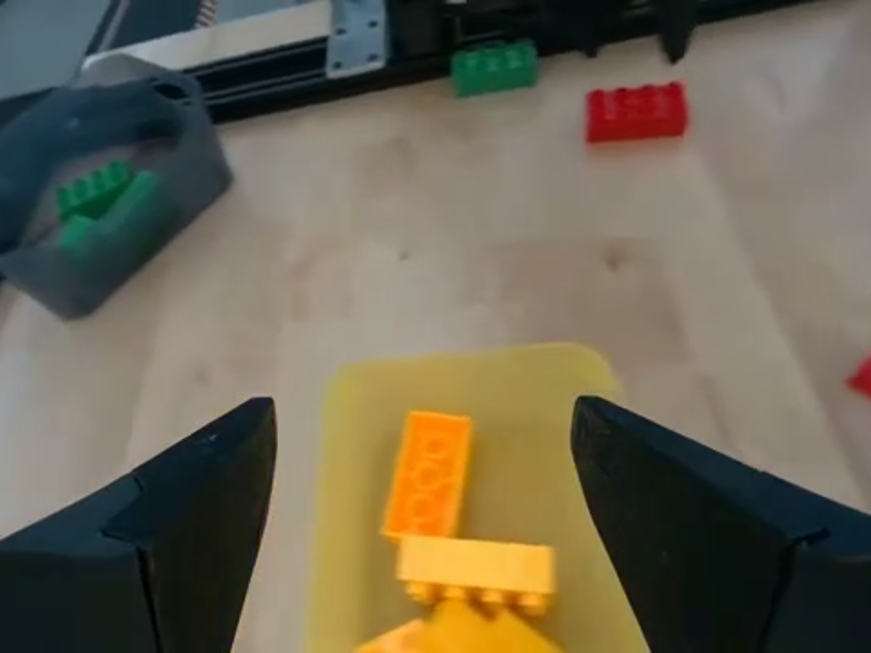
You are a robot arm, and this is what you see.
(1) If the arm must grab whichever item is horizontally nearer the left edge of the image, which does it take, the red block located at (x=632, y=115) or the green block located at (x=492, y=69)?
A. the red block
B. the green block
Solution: B
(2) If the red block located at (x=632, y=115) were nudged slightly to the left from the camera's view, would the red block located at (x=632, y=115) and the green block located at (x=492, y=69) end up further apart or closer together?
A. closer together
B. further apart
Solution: A
